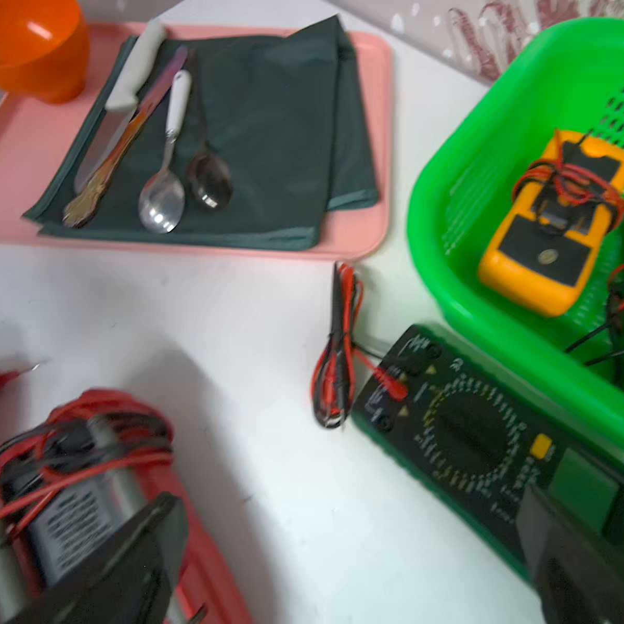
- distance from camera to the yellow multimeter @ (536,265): 0.24 meters
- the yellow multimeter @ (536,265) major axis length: 0.14 meters
